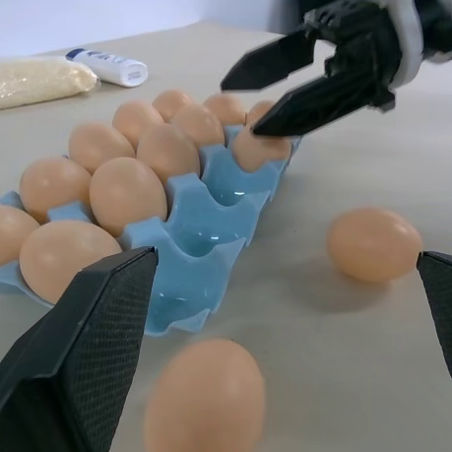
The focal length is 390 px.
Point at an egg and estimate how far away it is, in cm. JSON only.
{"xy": [204, 423], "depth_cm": 11.4}
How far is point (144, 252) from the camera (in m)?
0.10
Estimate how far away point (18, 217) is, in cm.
18.4
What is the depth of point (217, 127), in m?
0.28
